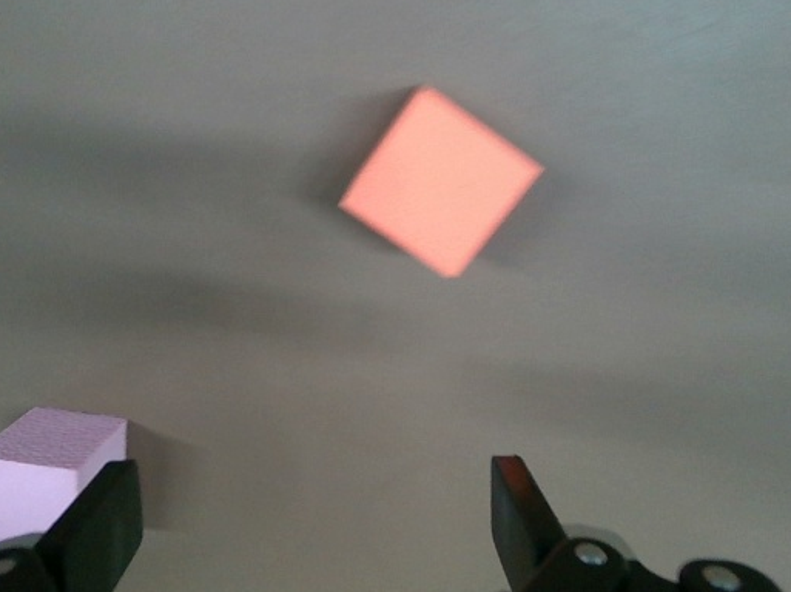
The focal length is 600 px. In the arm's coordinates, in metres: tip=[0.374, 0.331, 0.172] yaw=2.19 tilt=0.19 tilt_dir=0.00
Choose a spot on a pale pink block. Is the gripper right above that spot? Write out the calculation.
Pale pink block: pixel (36, 466)
Going straight down, the gripper lands at: (368, 274)
Gap right in the image ~ -0.168 m
Gap up in the image ~ -0.088 m
Image right, in the arm's axes = (cos(yaw), sin(yaw)) = (cos(2.19), sin(2.19)) = (-0.580, 0.814)
Image up, in the arm's axes = (-sin(yaw), cos(yaw)) = (-0.814, -0.580)
Move = gap right * image right + gap up * image up = -0.168 * (-0.580, 0.814) + (-0.088) * (-0.814, -0.580) = (0.169, -0.086) m
New position = tip + move = (0.374, 0.331) + (0.169, -0.086) = (0.543, 0.245) m
Distance to move = sqrt(0.169**2 + (-0.086)**2) = 0.190 m
Lined up (within 0.02 m)? 0.190 >= 0.02, so no
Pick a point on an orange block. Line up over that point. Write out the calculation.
Orange block: pixel (443, 178)
Going straight down, the gripper lands at: (368, 274)
Gap right in the image ~ 0.036 m
Gap up in the image ~ 0.063 m
Image right, in the arm's axes = (cos(yaw), sin(yaw)) = (cos(2.19), sin(2.19)) = (-0.580, 0.814)
Image up, in the arm's axes = (-sin(yaw), cos(yaw)) = (-0.814, -0.580)
Move = gap right * image right + gap up * image up = 0.036 * (-0.580, 0.814) + 0.063 * (-0.814, -0.580) = (-0.072, -0.007) m
New position = tip + move = (0.374, 0.331) + (-0.072, -0.007) = (0.302, 0.324) m
Distance to move = sqrt((-0.072)**2 + (-0.007)**2) = 0.072 m
Lined up before moving (within 0.02 m)? 0.072 >= 0.02, so no
